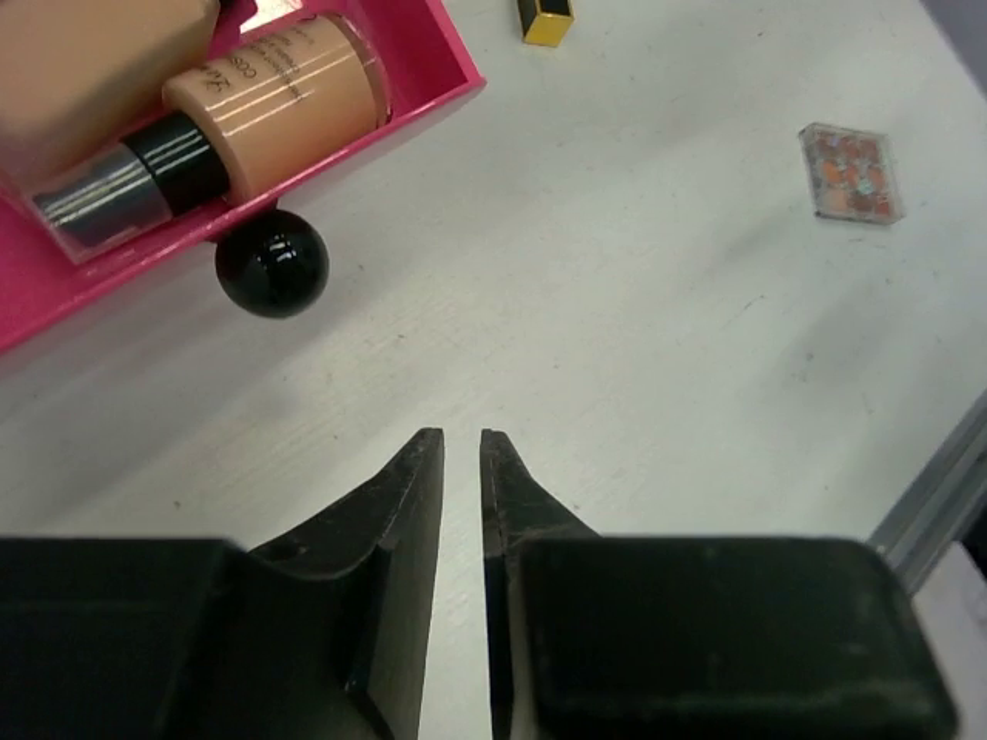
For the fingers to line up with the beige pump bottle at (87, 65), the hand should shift ten centimetres to the left.
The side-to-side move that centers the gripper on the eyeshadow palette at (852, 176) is twenty-six centimetres to the right.
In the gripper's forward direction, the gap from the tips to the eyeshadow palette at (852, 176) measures thirty centimetres.
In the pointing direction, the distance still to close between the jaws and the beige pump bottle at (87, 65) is eight centimetres.
